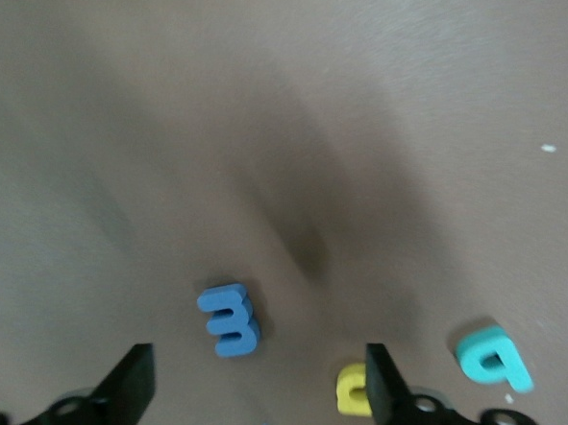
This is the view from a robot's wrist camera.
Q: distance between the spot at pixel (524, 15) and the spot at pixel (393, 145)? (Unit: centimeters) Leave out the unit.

6.4

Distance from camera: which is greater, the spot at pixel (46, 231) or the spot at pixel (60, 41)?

spot at pixel (46, 231)

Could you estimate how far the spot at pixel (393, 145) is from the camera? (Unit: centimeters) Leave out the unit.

15.6

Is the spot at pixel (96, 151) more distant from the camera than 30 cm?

no

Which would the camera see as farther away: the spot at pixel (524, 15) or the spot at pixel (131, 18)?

spot at pixel (131, 18)

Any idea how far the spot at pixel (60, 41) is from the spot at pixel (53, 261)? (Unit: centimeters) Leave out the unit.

11.4

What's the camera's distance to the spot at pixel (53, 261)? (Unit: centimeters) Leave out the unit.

20.5

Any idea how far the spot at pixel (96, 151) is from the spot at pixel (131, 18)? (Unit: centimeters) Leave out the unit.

6.3

